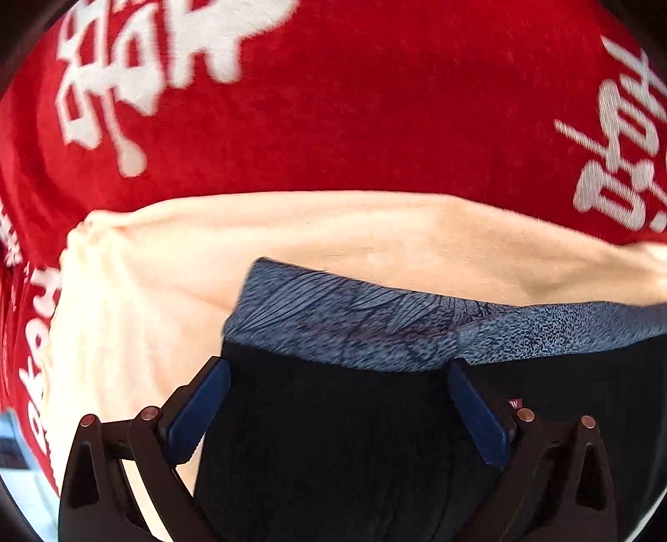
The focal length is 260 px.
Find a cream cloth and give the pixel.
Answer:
(291, 242)

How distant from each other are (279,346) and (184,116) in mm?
147

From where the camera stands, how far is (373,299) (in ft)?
0.505

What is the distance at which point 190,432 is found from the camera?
0.076 m

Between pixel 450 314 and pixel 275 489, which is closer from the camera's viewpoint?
pixel 275 489

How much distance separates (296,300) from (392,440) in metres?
0.099

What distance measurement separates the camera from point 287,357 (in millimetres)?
146

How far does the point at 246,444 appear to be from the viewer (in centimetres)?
11.8

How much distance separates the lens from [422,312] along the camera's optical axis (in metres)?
0.148

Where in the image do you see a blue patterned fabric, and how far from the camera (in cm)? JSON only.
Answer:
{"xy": [354, 329], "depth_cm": 14.8}

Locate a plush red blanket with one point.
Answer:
[333, 124]

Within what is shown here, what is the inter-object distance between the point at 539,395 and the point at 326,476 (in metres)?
0.141

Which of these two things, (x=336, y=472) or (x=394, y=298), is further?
(x=394, y=298)

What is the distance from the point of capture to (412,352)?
0.455 ft

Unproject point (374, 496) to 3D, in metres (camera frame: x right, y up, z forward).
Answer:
(0.021, -0.112, 0.099)

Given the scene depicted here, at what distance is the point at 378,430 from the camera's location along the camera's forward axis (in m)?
0.120

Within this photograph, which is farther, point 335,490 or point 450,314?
point 450,314

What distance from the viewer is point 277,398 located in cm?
13.3

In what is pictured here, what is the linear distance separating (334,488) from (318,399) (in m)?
0.053

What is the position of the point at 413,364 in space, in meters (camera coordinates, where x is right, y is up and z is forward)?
(0.045, -0.047, 0.138)
